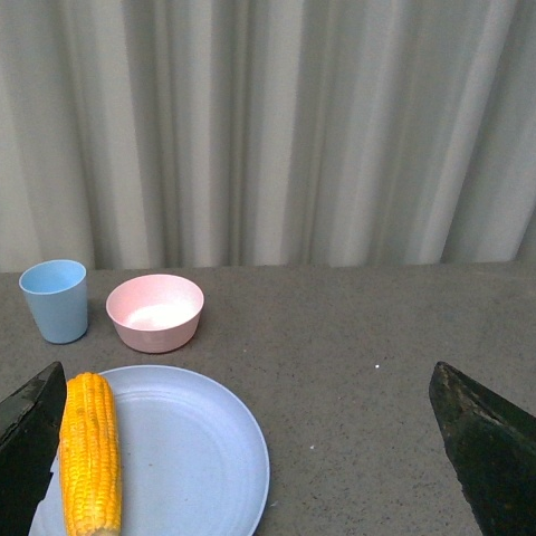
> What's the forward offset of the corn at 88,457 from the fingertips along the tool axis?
6.0 in
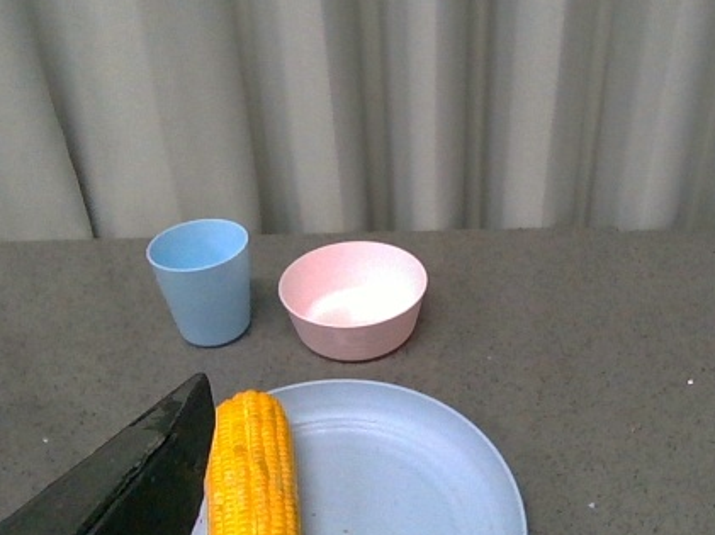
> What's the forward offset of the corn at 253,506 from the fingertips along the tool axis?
6.3 in
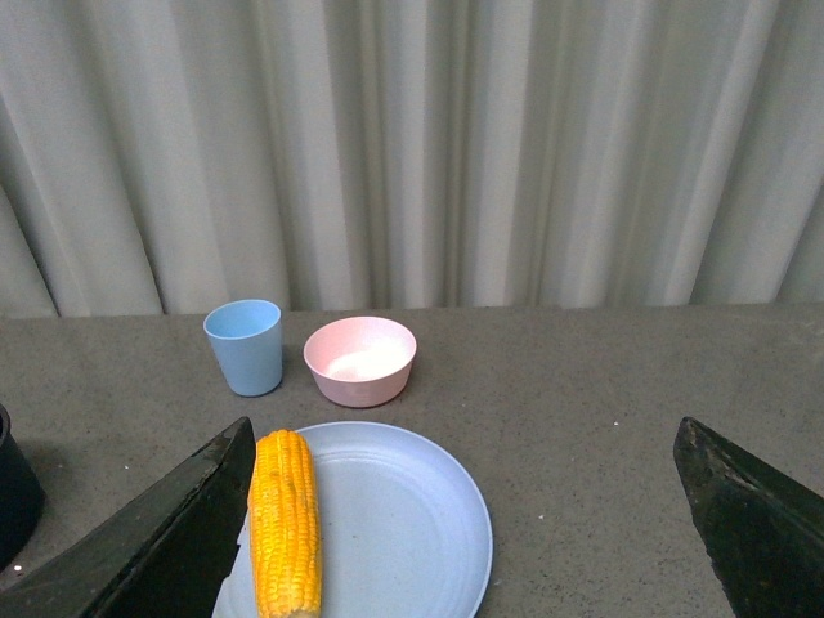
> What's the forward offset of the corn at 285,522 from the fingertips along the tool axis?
6.1 in
